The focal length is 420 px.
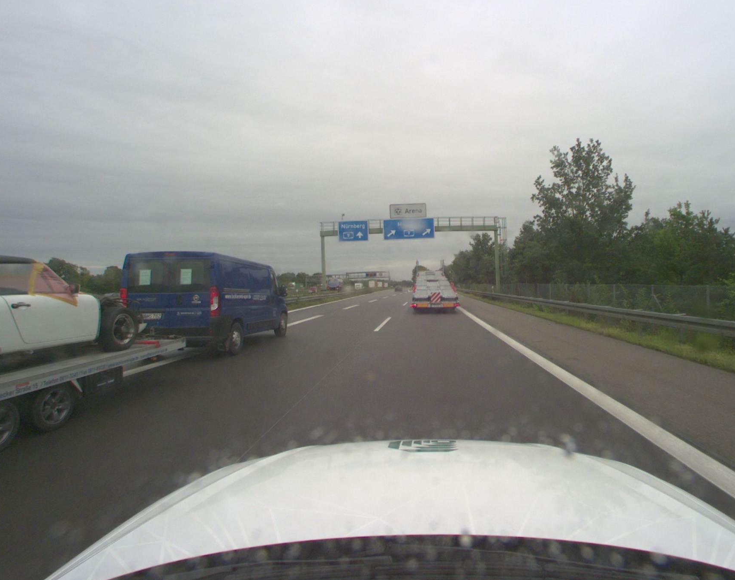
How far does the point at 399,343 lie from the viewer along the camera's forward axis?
1056cm

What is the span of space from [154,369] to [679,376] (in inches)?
340

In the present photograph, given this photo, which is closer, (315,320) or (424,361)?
(424,361)

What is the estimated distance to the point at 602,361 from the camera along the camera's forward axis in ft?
24.8

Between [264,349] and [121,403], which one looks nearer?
[121,403]

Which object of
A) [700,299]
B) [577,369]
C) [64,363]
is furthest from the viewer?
[700,299]

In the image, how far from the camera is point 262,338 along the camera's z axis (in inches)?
454

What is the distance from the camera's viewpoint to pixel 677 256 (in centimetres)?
2642

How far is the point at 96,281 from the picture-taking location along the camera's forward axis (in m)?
7.72

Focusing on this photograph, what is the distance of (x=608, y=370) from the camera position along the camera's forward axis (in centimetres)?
675

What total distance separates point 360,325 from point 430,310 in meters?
6.39

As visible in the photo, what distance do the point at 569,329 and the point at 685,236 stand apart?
2025 cm

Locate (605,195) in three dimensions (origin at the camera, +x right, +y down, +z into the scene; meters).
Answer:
(17.00, -6.65, 27.63)

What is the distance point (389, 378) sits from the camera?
6.77 m

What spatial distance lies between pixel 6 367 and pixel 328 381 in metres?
3.68

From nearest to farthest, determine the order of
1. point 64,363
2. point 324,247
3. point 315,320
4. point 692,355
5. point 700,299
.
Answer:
point 64,363, point 692,355, point 315,320, point 700,299, point 324,247

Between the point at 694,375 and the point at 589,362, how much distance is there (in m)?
1.70

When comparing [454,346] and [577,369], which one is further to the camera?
[454,346]

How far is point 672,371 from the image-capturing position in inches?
254

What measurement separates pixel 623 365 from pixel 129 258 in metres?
8.82

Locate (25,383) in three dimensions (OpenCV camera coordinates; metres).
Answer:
(-3.31, 0.91, 4.55)

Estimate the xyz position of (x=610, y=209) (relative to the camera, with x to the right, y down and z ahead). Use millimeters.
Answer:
(16005, -5242, 25499)

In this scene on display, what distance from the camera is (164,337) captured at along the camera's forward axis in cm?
735
